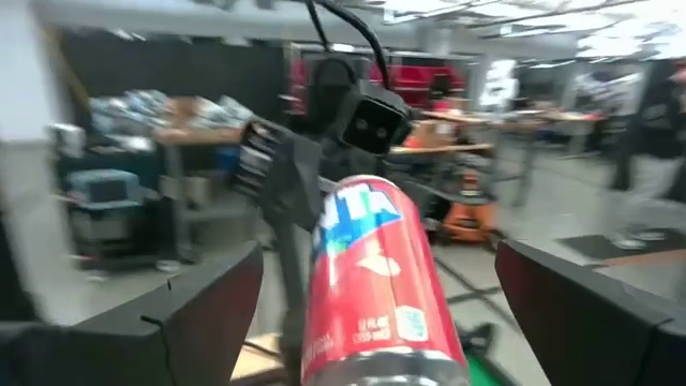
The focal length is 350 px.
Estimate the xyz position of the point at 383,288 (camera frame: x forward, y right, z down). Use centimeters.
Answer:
(13.1, 1.5, 3.6)

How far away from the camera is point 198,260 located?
8.402ft

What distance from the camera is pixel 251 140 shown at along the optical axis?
26.2 cm

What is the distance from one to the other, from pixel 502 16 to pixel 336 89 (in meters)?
5.563

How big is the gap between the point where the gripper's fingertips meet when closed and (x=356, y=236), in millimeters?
50

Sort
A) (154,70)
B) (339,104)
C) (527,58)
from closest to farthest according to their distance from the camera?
(339,104) < (154,70) < (527,58)

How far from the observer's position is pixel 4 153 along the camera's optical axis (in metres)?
4.205

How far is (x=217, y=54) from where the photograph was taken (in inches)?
139.42

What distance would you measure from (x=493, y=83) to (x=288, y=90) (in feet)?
7.139

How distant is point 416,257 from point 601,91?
584.3cm

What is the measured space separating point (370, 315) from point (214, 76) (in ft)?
12.871

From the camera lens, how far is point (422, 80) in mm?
4173

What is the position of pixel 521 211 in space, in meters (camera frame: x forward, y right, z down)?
(3.786, 1.953, 0.187)

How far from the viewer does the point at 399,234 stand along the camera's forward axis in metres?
0.159

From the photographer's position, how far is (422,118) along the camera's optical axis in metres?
3.812

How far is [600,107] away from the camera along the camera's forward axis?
15.404 ft

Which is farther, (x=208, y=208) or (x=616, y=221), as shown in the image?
(x=616, y=221)

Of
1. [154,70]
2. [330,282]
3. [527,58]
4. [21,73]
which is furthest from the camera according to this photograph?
[527,58]

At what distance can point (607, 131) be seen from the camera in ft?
16.045

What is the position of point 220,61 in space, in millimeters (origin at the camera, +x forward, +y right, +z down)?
(3565, -1288, -1382)

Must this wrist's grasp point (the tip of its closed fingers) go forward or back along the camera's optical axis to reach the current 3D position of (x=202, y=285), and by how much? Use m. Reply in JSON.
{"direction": "back", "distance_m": 0.037}

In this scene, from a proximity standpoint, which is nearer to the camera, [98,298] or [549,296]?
[549,296]

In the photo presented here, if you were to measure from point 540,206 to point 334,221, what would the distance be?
4.399m

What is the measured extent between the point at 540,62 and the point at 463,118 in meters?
2.229

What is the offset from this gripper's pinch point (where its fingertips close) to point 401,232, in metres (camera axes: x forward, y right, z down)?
(0.052, 0.016, -0.001)

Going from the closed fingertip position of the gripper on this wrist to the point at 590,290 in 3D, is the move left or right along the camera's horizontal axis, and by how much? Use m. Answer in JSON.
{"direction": "right", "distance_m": 0.040}
